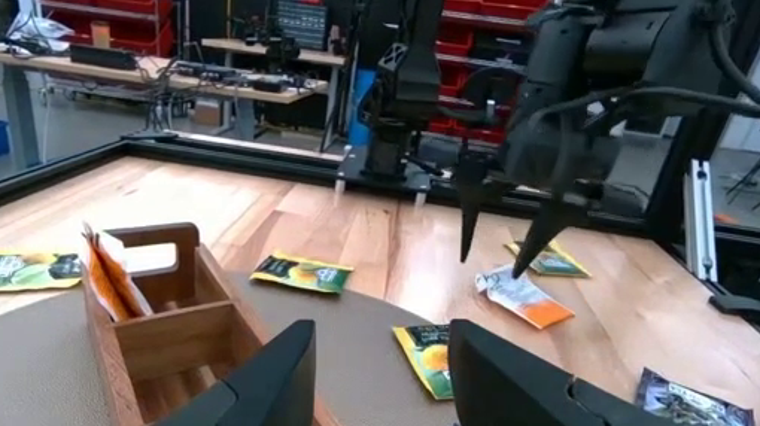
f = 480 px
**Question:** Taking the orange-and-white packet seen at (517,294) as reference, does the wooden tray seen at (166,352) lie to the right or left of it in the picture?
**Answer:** left

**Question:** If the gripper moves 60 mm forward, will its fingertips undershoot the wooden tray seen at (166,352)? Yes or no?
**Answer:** yes

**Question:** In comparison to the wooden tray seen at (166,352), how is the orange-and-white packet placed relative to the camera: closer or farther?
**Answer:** farther

